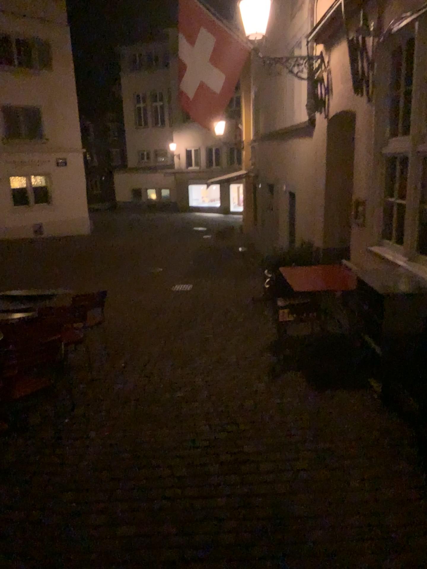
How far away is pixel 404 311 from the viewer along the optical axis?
11.4 ft

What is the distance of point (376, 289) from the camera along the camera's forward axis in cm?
376

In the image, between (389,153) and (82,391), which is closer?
(82,391)

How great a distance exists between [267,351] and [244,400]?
1157 mm

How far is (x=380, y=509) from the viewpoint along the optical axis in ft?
7.82

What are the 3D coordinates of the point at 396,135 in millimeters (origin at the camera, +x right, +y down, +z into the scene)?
(1677, -1306, 4352)

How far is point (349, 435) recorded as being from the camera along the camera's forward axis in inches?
125

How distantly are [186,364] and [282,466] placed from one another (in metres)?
1.98

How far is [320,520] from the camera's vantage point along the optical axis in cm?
232

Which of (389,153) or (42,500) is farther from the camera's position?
(389,153)

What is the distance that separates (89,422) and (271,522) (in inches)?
67.8

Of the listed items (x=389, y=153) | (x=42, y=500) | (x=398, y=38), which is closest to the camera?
(x=42, y=500)

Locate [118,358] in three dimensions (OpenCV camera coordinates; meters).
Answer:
(-0.97, 0.82, 4.88)

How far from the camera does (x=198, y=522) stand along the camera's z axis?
92.3 inches

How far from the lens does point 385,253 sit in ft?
15.1

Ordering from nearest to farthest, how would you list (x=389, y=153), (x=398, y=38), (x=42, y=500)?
(x=42, y=500) < (x=398, y=38) < (x=389, y=153)

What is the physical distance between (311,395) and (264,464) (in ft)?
3.74

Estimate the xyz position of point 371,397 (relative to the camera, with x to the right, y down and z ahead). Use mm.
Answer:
(1257, 947, 3764)

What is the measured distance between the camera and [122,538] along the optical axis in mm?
2270

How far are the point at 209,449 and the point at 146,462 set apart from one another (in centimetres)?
41

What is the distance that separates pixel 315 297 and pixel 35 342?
2.57 m

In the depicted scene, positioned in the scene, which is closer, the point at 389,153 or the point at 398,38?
the point at 398,38

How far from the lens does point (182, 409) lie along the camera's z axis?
3.74m
